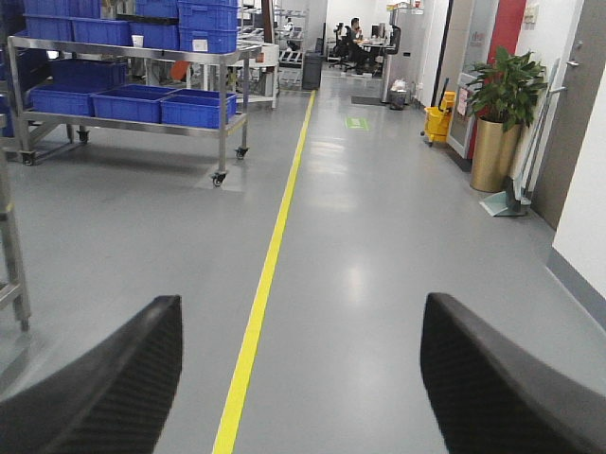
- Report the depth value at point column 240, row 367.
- Roughly 163 centimeters
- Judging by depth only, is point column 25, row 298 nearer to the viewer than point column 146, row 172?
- Yes
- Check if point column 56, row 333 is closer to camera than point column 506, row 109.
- Yes
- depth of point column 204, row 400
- Roughly 148 centimeters
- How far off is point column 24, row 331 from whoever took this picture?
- Roughly 172 centimeters
